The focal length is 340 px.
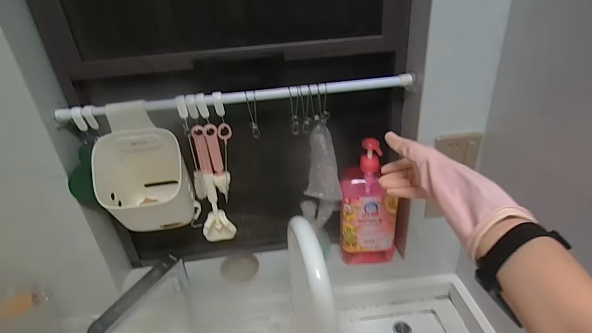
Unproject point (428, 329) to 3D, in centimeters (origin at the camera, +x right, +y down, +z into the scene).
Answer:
(28.7, 35.2, 72.6)

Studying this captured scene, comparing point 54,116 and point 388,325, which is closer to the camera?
point 54,116

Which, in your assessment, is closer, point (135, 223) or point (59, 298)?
point (135, 223)

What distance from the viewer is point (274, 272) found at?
2.415 ft

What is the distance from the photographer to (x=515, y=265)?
305 mm

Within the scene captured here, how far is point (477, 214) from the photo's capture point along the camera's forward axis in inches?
14.25

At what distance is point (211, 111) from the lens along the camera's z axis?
0.592 meters

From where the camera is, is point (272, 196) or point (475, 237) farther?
point (272, 196)

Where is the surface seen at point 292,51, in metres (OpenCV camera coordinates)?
(-0.007, -0.203, 0.594)

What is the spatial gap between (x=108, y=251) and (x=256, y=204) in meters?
0.324

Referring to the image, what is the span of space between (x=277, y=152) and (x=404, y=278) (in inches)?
17.46

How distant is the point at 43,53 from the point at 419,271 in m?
0.898

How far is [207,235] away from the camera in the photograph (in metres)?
0.712

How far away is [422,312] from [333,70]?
0.573m

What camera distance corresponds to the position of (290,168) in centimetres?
79.6

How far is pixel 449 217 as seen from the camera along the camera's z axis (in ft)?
1.301

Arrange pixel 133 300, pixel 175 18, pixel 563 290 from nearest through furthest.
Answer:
pixel 563 290, pixel 133 300, pixel 175 18

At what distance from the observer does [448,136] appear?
61.6cm

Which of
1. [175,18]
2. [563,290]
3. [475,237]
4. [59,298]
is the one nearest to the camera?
[563,290]

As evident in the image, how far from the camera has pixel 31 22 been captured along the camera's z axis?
0.533 meters

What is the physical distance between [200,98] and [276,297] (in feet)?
1.443

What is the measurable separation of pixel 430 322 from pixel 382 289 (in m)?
0.126

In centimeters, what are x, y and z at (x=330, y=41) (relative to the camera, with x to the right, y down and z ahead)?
(6.3, -22.5, 60.6)
